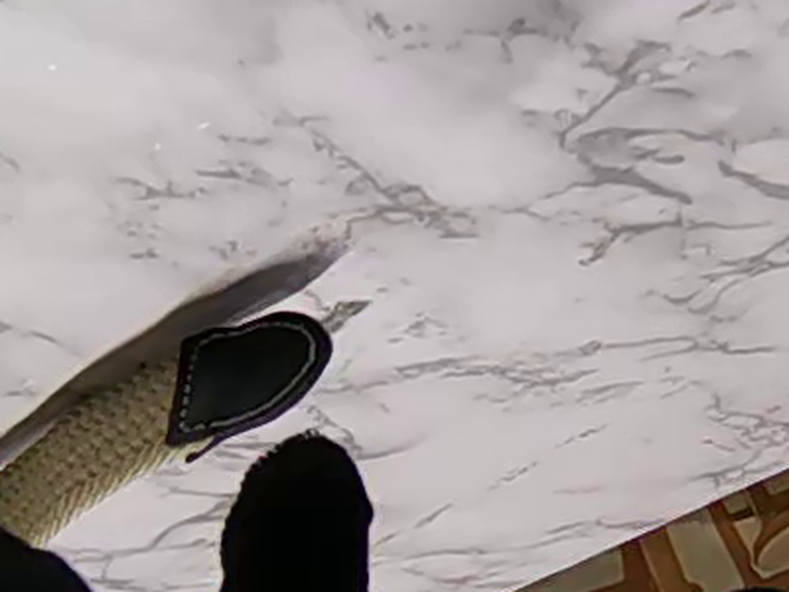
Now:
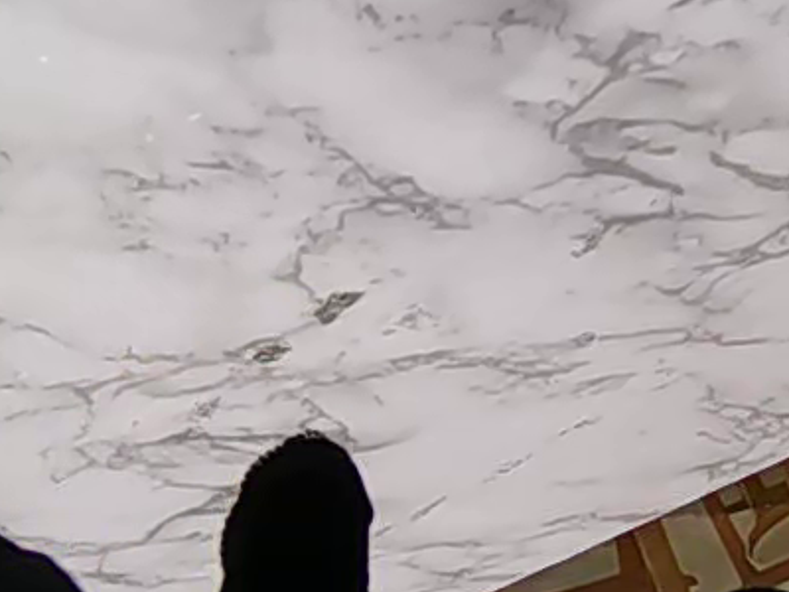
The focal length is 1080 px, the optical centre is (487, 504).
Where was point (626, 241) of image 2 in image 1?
[633, 250]
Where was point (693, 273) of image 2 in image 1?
[700, 282]
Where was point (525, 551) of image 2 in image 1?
[529, 558]
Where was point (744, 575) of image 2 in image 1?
[748, 581]
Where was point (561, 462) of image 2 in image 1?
[566, 470]
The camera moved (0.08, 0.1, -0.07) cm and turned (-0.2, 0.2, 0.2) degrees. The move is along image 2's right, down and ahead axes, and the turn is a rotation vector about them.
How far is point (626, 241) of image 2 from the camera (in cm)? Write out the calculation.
In image 1: (633, 250)
Lens distortion: small
Without the rotation = (633, 250) rotated by (0.2, -0.2, -0.2) degrees = (628, 246)
Disparity in y = 246 − 241 = 5 px, too small to triangulate
Depth ≈ 26.8 cm
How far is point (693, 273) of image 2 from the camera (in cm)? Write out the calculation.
In image 1: (700, 282)
Lens distortion: small
Without the rotation = (700, 282) rotated by (0.2, -0.2, -0.2) degrees = (695, 277)
Disparity in y = 277 − 273 = 4 px, too small to triangulate
Depth ≈ 29.3 cm
